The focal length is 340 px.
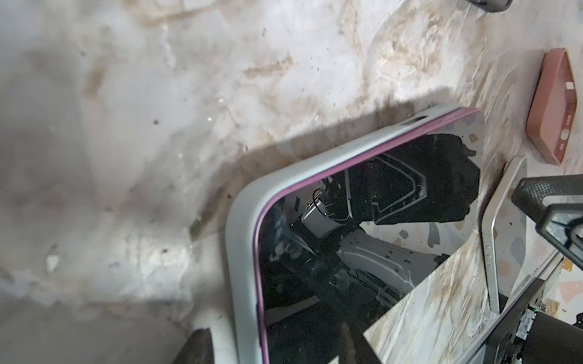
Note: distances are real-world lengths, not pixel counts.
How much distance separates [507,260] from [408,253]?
0.689ft

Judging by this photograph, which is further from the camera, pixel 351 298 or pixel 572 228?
pixel 572 228

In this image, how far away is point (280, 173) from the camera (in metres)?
0.10

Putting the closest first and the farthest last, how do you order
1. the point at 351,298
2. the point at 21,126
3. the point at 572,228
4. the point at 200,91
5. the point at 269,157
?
the point at 21,126 < the point at 200,91 < the point at 269,157 < the point at 351,298 < the point at 572,228

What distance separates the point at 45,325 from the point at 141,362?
0.089ft

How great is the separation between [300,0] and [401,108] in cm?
7.3

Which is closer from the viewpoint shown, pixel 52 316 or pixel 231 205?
pixel 52 316

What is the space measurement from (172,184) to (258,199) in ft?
0.07

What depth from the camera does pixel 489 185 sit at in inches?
10.36

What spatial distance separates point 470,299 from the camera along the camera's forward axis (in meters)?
0.29

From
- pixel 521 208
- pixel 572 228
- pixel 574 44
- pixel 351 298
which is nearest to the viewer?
pixel 351 298

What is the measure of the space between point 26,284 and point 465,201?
0.581ft

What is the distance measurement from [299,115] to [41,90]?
6.9 cm

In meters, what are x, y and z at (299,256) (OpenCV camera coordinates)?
(0.002, 0.021, 0.105)

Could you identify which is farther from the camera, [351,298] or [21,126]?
[351,298]

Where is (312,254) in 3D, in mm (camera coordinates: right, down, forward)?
(6, 21, 109)

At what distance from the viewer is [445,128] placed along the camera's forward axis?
149 millimetres

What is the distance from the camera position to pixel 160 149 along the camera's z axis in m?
0.08

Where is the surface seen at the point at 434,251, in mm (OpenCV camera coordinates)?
(66, 29, 161)

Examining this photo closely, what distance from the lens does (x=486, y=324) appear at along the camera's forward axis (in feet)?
1.11

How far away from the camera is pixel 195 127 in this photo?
0.280ft

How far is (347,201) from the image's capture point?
0.378ft

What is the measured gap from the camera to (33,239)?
0.219 feet
